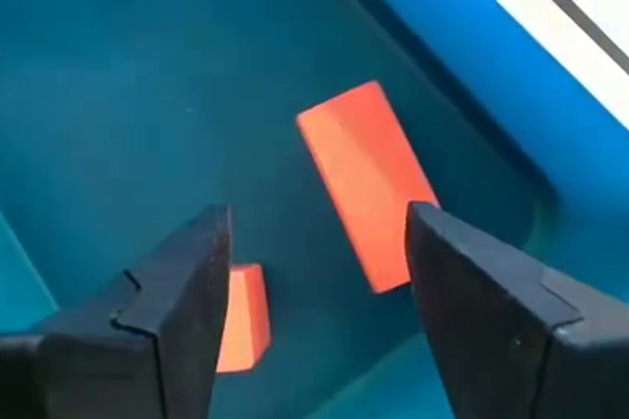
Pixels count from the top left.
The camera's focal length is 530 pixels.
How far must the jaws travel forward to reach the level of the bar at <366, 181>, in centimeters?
Roughly 5.2 centimeters.
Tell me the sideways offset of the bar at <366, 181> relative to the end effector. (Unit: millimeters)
Right by 19 millimeters.
